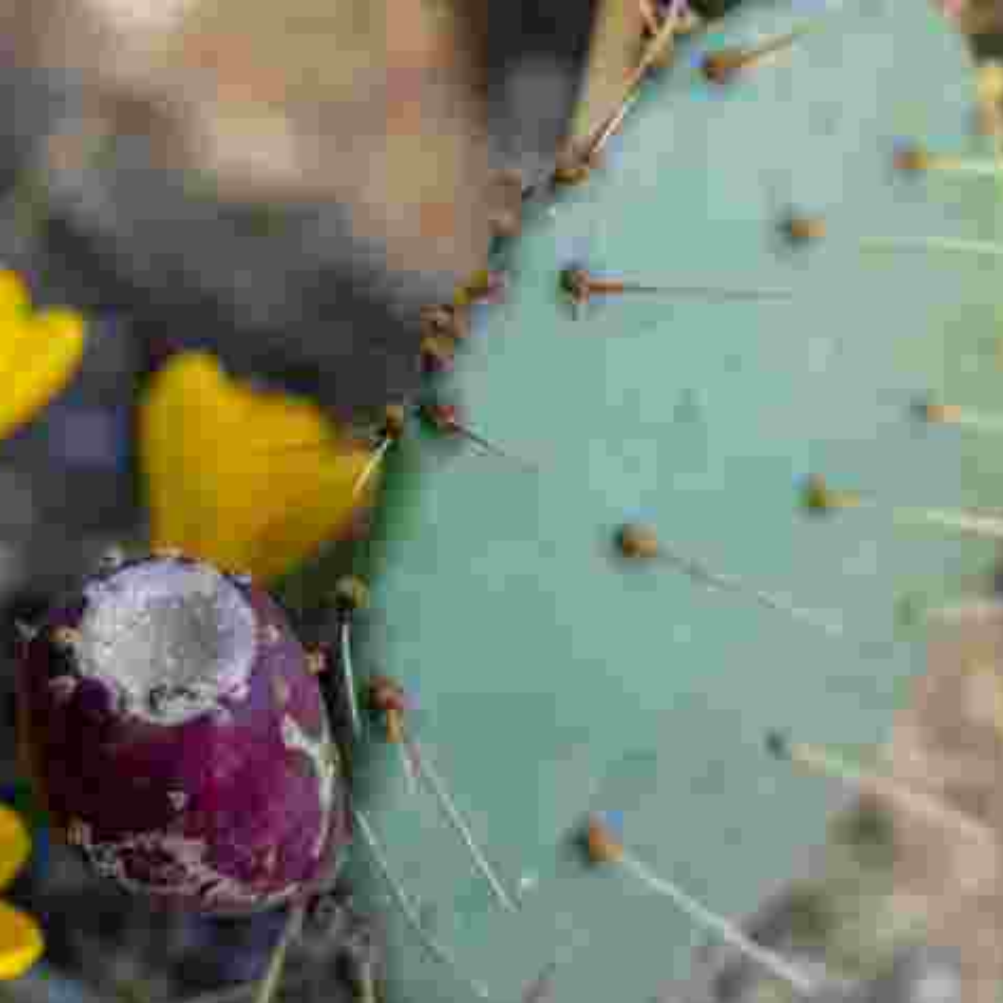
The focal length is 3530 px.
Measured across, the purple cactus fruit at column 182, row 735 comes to 2.9 centimeters.
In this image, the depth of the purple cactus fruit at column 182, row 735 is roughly 33.8 centimeters.
